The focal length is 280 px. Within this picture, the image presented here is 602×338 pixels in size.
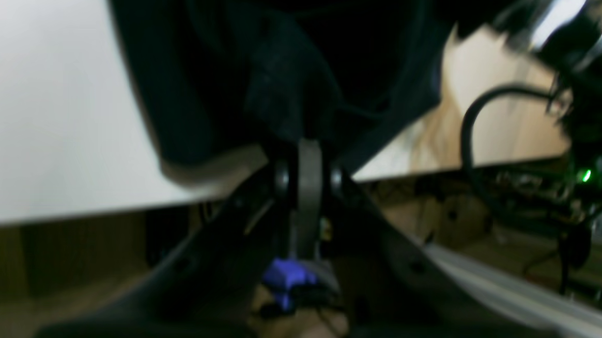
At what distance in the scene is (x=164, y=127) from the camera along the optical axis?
0.14 meters

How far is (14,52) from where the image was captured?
10.6cm

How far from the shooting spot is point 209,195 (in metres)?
0.17

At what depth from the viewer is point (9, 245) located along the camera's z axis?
658 millimetres

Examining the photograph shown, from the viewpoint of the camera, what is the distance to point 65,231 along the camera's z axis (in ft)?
2.36

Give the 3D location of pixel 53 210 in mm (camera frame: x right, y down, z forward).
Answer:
(-111, 19, 124)

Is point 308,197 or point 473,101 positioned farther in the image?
point 473,101

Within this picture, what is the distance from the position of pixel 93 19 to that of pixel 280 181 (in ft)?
0.35

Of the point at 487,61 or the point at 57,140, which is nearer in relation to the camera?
the point at 57,140

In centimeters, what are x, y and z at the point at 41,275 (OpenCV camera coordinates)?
(-67.0, 27.5, 70.5)

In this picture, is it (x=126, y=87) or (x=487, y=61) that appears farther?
(x=487, y=61)

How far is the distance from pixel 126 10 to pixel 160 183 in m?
0.08

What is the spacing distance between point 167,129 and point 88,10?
2.27 inches

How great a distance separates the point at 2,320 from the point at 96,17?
0.97 m

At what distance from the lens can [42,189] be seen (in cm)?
12.0

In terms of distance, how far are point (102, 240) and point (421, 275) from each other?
934mm

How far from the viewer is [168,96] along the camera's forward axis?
0.471 ft

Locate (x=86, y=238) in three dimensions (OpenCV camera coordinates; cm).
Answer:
(-58.2, 18.8, 74.8)

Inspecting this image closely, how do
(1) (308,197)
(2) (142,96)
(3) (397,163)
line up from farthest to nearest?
(3) (397,163) → (2) (142,96) → (1) (308,197)

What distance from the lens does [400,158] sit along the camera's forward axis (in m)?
0.31

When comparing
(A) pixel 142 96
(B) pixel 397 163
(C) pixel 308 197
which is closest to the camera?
(C) pixel 308 197

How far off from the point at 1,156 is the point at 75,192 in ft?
0.09

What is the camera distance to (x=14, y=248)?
667 millimetres
